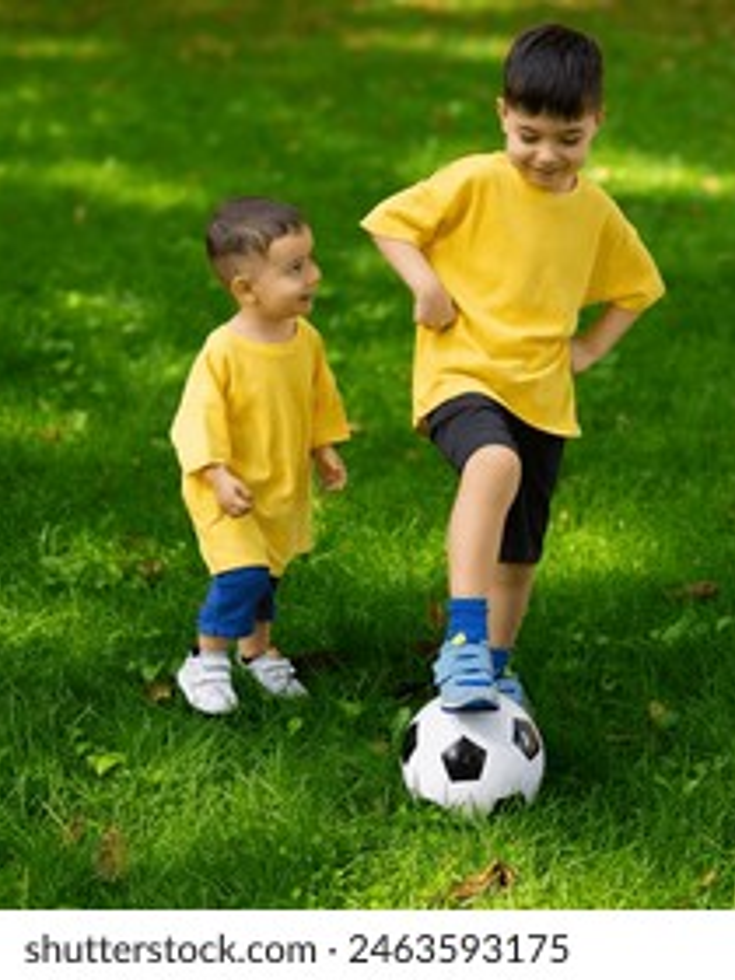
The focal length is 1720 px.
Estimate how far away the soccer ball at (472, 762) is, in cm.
404.7
